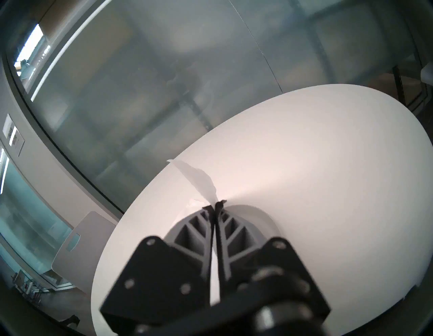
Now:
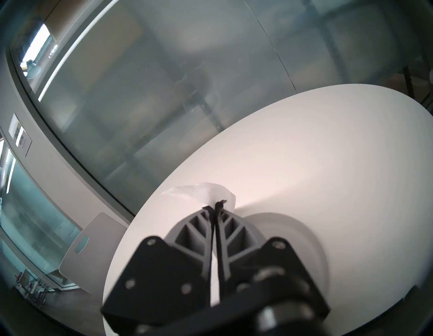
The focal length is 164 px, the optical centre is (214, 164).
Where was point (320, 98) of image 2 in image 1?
[302, 98]
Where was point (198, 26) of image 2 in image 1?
[188, 28]
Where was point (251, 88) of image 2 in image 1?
[239, 88]
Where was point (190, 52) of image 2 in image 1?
[180, 53]
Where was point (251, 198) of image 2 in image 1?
[232, 190]
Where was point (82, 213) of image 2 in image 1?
[74, 213]
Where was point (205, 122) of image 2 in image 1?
[194, 121]
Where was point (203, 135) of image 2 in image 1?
[193, 134]
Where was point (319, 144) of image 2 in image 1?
[296, 140]
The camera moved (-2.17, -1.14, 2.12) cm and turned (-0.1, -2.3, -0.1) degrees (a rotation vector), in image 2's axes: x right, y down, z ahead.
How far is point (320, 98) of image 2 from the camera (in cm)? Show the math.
Match in image 1: (302, 98)
Lens distortion: too large to triangulate
Depth ≈ 45.7 cm
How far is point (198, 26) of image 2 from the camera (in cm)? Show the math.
Match in image 1: (188, 28)
Lens distortion: too large to triangulate
Depth ≈ 69.5 cm
